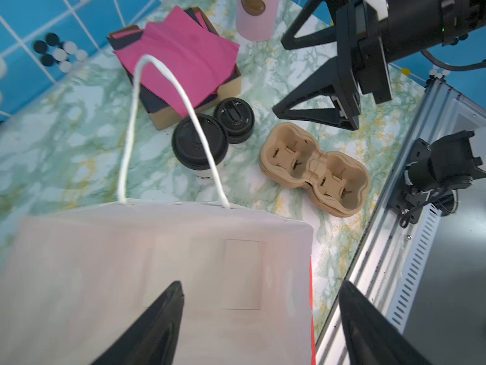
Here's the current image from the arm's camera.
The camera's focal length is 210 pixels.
Still short of the brown cardboard box at pixel (165, 116) after the jaws advance 660 mm straight ahead?
[A] Yes
[B] No
B
Tell me whether the brown cardboard box at pixel (165, 116) sits left of the fingers.
[A] Yes
[B] No
A
